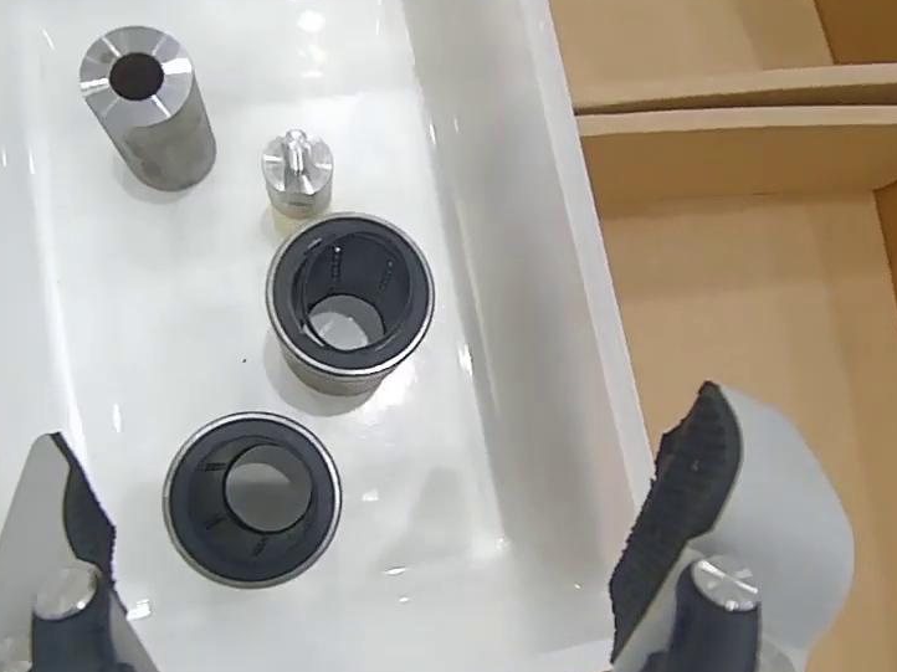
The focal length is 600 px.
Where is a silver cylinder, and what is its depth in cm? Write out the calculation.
Position in the image: (152, 103)
Edge pixels: (103, 132), (196, 85)
Size in pixels = √((196 − 103)² + (132 − 85)²) = 104 px
Real size ≈ 3.5 cm
Distance from the camera = focal length × real size ÷ size in pixels = 600 × 3.5 ÷ 104 = 20.2 cm
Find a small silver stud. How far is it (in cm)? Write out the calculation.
Position in the image: (296, 169)
Edge pixels: (264, 175), (332, 175)
Size in pixels = 332 − 264 = 68 px
Real size ≈ 2.3 cm
Distance from the camera = focal length × real size ÷ size in pixels = 600 × 2.3 ÷ 68 = 20.3 cm
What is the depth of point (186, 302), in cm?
24.5
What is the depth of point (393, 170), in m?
0.261
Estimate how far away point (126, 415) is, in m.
0.238
